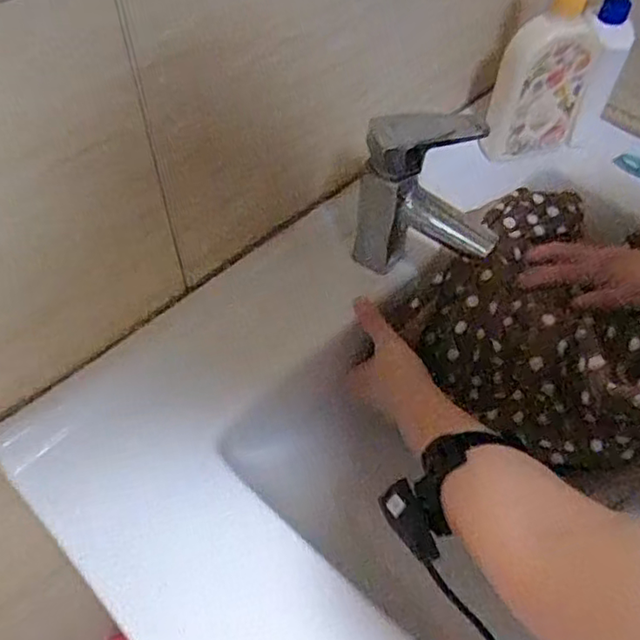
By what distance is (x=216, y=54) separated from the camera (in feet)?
1.517

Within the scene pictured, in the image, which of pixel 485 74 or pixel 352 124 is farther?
pixel 485 74

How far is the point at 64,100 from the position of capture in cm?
39.4

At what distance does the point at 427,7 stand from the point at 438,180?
19.9 centimetres

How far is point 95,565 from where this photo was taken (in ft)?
1.550

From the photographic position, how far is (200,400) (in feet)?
1.844

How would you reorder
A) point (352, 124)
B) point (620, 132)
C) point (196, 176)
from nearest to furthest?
point (196, 176)
point (352, 124)
point (620, 132)

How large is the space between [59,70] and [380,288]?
0.361 meters

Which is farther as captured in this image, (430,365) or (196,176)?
(430,365)

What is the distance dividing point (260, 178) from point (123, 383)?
0.749 feet

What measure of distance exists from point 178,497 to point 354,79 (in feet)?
1.394

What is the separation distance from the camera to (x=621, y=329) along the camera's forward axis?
1.847ft

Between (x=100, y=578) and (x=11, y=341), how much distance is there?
19.5 centimetres

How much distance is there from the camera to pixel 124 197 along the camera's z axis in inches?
18.69

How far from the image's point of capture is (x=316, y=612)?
0.466 meters

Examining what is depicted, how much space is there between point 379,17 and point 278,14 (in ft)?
0.431

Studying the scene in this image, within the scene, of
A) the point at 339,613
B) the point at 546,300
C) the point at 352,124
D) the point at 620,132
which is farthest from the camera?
the point at 620,132

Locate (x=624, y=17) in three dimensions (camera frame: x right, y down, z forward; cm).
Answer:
(34.0, -33.7, 67.8)

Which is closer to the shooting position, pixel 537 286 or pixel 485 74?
pixel 537 286

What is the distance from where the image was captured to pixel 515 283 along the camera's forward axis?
588mm

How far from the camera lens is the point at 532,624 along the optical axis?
33.9 centimetres

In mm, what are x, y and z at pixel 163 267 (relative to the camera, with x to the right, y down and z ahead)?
(-142, -47, 552)

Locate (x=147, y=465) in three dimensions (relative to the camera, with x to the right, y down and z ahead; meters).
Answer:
(-0.148, 0.125, 0.526)
